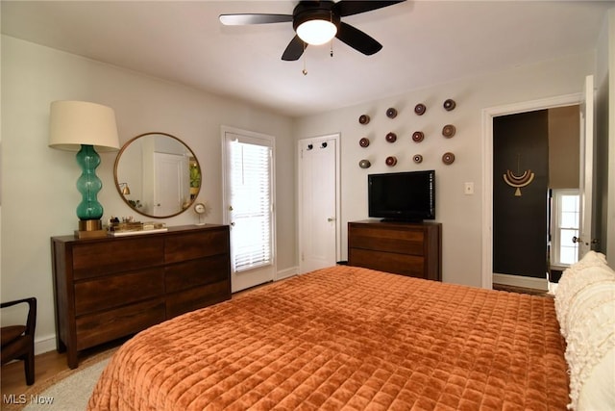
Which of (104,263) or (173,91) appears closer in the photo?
(104,263)

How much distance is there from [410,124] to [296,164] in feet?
6.03

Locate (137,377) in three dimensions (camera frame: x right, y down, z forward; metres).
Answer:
(-0.58, 0.59, 1.02)

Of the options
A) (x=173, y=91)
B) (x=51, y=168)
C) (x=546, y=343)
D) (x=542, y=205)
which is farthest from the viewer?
(x=542, y=205)

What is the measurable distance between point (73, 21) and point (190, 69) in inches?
37.3

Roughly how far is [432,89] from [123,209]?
3.54 m

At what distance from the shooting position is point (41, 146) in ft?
7.93

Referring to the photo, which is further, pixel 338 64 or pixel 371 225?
pixel 371 225

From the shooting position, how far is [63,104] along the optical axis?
223 centimetres

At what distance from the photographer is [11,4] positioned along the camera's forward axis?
6.25ft

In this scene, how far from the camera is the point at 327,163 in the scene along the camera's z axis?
4367 mm

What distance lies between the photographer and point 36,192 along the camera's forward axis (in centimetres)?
239

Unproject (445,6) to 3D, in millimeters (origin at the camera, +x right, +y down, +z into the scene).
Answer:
(913, -1317, 1968)

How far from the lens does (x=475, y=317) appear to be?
1410 mm

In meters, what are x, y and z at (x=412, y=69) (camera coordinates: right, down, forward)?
(1.05, -1.35, 2.96)

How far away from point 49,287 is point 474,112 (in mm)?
4342

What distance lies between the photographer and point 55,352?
2443mm

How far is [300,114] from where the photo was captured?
4.54m

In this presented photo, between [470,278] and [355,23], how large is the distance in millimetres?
2784

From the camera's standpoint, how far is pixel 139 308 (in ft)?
8.21

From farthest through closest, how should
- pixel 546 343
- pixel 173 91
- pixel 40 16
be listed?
pixel 173 91, pixel 40 16, pixel 546 343

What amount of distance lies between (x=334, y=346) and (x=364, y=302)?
512 millimetres

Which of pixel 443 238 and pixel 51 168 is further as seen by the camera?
pixel 443 238
